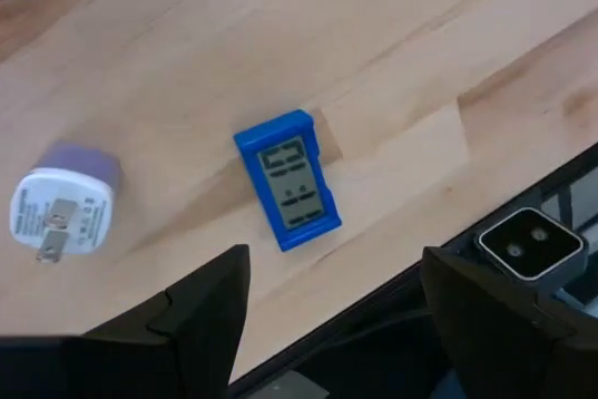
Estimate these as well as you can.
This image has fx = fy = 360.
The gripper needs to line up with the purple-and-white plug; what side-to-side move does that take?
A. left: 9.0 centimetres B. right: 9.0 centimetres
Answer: A.
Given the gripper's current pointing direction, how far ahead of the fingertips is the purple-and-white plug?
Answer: 1.5 centimetres
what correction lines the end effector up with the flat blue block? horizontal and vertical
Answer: left: 1.6 centimetres, then up: 0.1 centimetres
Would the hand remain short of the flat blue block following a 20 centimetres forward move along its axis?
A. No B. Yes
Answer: A.
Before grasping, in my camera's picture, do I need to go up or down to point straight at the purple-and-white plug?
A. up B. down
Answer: A.
